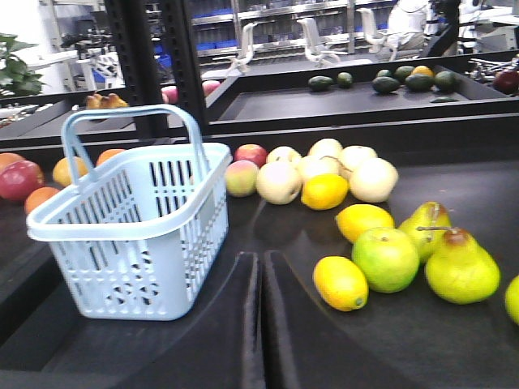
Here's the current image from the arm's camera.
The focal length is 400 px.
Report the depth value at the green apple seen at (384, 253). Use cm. 47.9cm
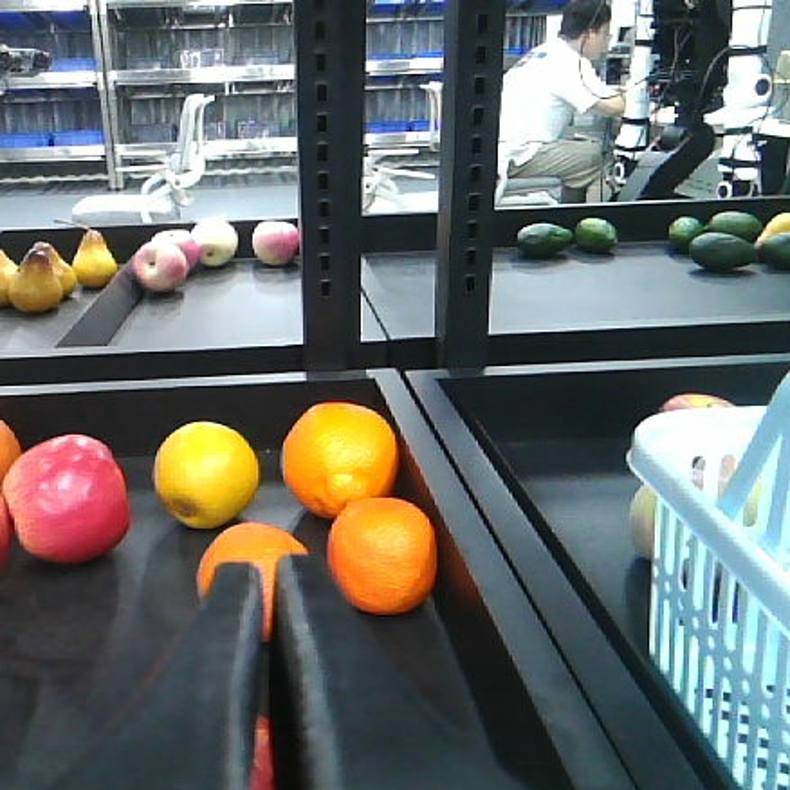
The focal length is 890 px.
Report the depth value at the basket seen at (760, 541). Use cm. 37.5cm
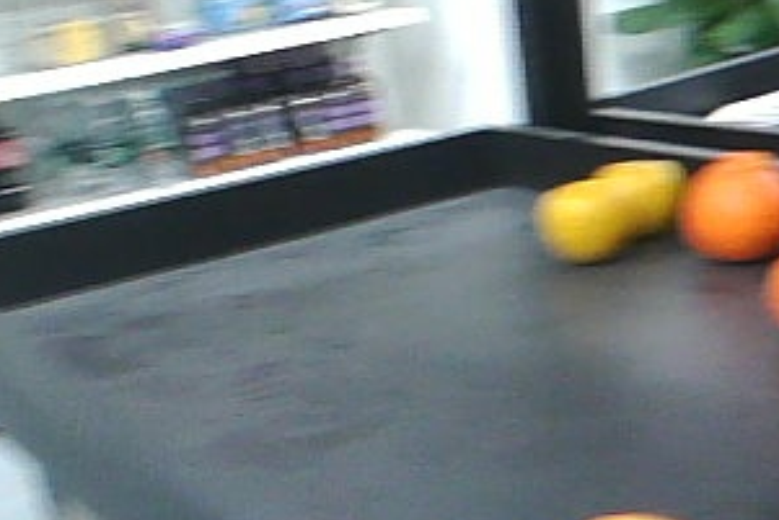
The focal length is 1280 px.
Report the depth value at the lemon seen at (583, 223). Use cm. 118.7cm
